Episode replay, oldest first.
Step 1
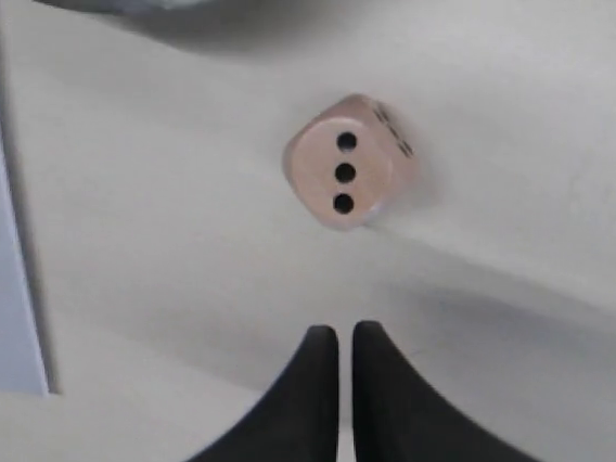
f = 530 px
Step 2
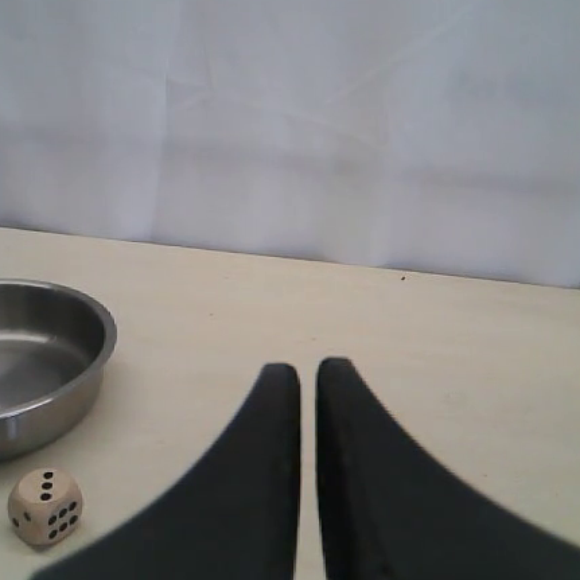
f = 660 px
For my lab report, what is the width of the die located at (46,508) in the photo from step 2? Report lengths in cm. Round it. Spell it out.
four centimetres

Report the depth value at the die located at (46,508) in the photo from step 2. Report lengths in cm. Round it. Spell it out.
thirty-five centimetres

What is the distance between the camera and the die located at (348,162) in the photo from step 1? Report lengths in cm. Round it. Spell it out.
fourteen centimetres

